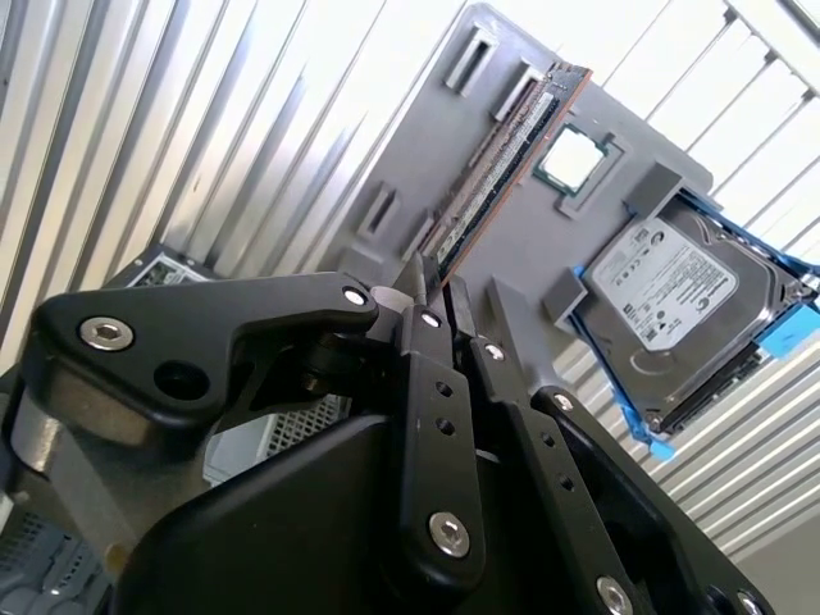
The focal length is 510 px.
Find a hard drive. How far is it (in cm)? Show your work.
Position in the image: (684, 297)
Edge pixels: (607, 371), (754, 243)
Size in pixels = √((754 − 607)² + (371 − 243)²) = 195 px
Real size ≈ 10.5 cm
Depth = focal length × real size / size in pixels = 510 × 10.5 / 195 = 27.5 cm
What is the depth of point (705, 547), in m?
0.087
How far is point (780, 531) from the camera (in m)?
0.551
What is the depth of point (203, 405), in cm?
6.5
